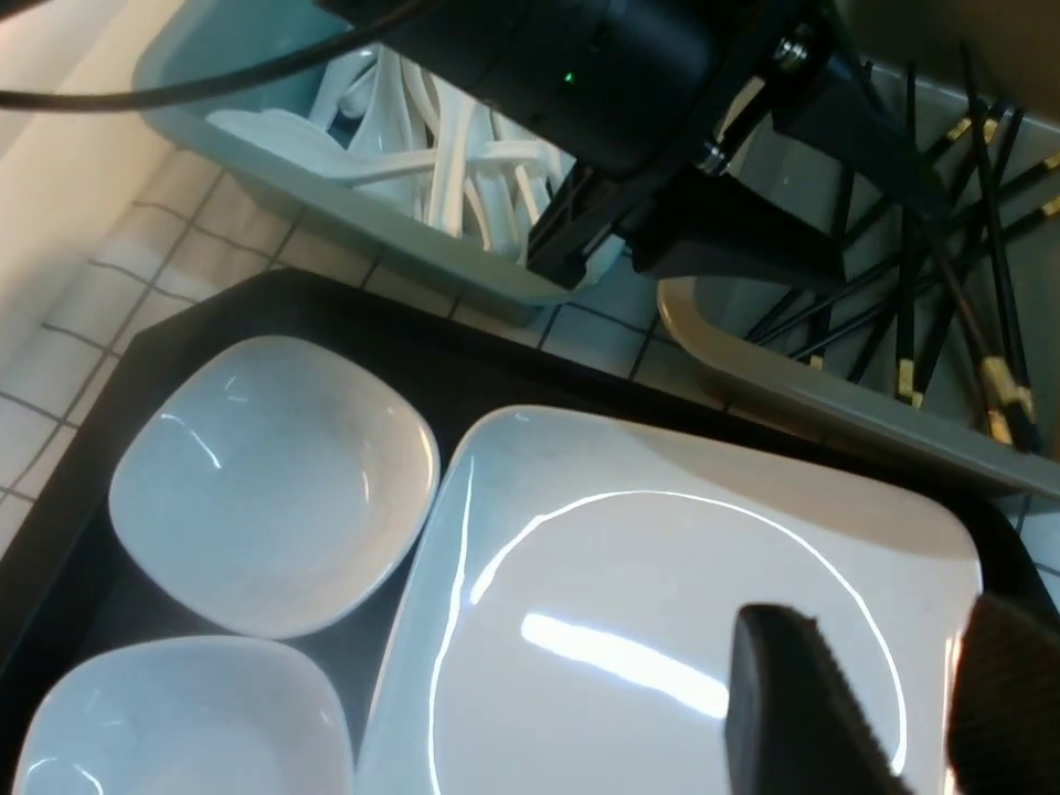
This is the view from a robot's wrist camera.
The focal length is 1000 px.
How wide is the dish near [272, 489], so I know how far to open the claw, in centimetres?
12.5 cm.
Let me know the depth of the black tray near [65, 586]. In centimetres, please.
41.8 cm.
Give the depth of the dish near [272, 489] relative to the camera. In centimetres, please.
45.2 cm.
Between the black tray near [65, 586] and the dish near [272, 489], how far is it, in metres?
0.092 m.
